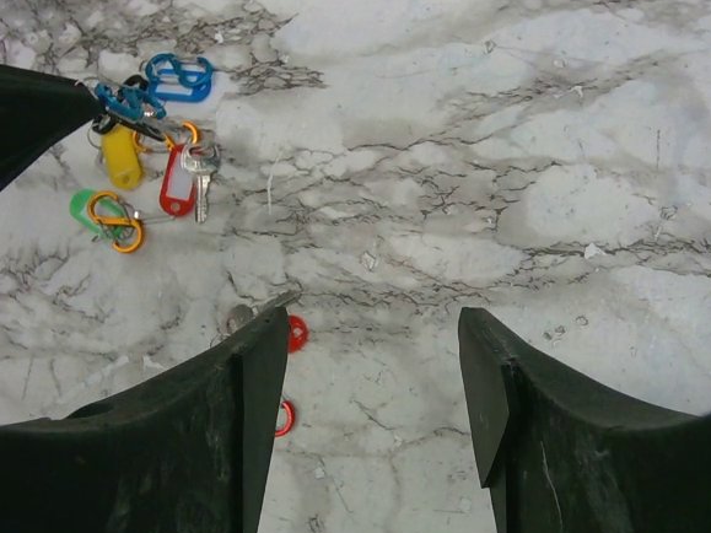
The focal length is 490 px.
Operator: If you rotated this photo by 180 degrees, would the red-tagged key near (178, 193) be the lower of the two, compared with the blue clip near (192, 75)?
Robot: No.
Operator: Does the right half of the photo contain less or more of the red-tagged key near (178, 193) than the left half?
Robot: Less.
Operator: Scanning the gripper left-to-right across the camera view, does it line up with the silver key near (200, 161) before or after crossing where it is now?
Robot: Before.
